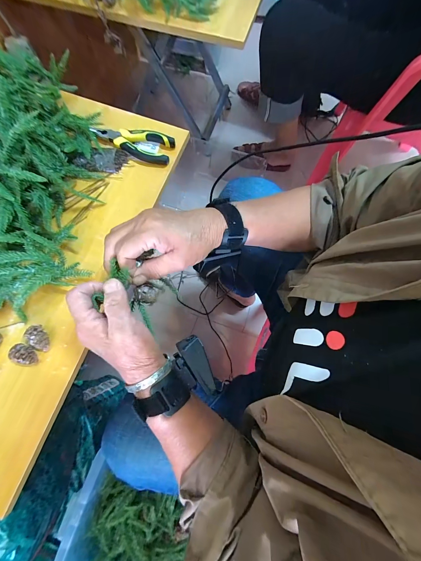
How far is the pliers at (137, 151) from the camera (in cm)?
40.9
